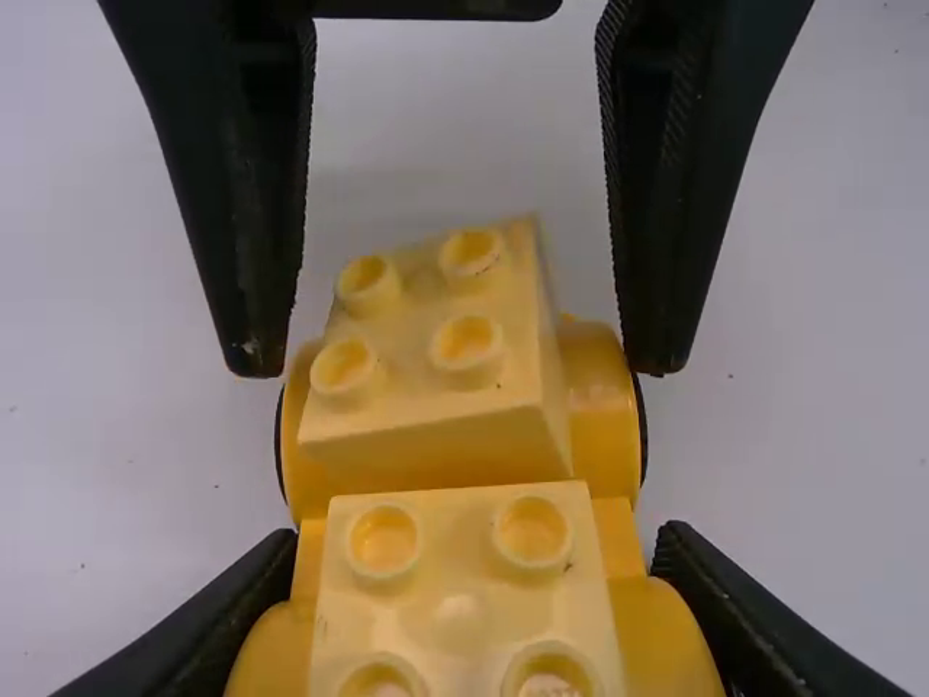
tool tip to the pale yellow four-stud block at 457,583: 0.04 metres
